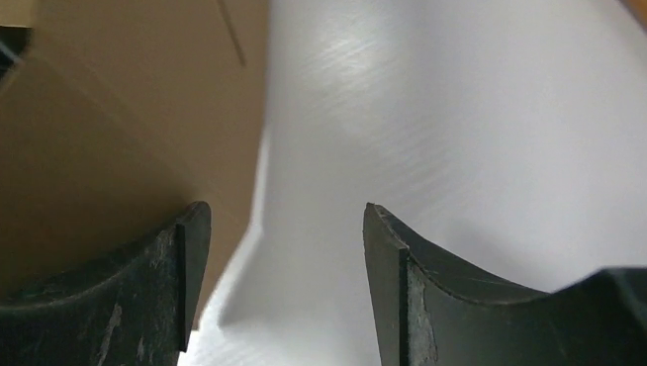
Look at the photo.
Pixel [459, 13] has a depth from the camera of 10.2 inches.
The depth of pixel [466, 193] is 9.2 inches.
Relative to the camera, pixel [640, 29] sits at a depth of 9.6 inches.
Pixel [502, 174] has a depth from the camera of 9.2 inches.
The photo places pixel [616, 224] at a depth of 8.8 inches.
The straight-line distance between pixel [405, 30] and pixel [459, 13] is 1.3 inches.
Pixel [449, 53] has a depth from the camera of 10.0 inches.
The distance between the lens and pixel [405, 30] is 10.2 inches.
